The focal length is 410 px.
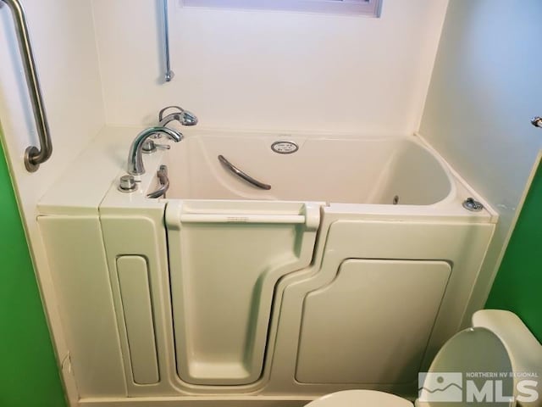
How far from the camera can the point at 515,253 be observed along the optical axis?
1.17m

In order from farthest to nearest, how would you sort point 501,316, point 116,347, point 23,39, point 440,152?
1. point 440,152
2. point 116,347
3. point 501,316
4. point 23,39

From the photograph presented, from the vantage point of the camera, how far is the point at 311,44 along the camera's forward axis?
172cm

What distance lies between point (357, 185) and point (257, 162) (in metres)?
0.49

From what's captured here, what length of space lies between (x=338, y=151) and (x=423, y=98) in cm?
45

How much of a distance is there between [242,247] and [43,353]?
65 cm

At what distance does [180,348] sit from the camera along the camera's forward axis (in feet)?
4.58

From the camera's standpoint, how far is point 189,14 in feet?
5.40

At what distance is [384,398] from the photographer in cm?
113

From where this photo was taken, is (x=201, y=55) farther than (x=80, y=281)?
Yes

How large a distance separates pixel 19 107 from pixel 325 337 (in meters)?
1.15

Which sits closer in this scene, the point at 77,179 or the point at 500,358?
the point at 500,358

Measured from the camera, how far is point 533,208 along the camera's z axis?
1.11 meters

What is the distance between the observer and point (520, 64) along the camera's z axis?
1.19 m

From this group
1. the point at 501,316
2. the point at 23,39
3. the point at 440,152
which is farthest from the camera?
the point at 440,152

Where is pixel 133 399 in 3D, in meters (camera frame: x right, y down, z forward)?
(-0.50, 0.71, 1.47)

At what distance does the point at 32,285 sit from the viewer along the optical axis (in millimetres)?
1107

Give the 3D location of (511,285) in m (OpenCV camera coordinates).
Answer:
(0.70, 0.24, 1.17)

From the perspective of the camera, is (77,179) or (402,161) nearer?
(77,179)

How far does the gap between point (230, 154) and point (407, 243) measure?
0.92 metres

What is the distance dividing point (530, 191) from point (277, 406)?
1.13 m

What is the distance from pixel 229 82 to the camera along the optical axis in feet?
5.82

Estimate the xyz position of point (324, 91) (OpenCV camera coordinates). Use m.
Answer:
(0.24, -0.50, 1.81)
